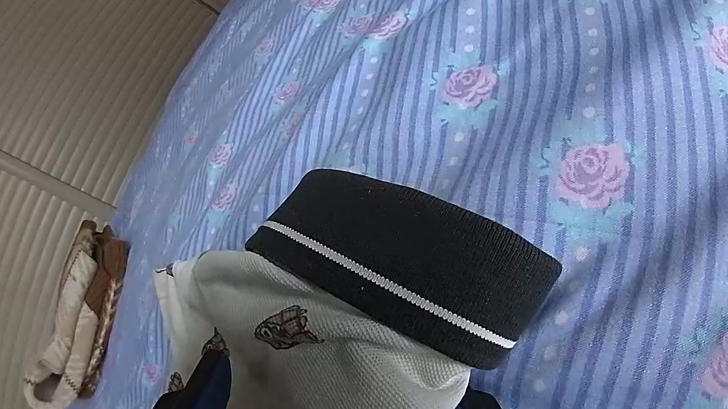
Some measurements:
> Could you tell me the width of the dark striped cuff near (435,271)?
1.2 in
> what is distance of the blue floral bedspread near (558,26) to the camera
4.1 in
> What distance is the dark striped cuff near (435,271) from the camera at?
3.1 in
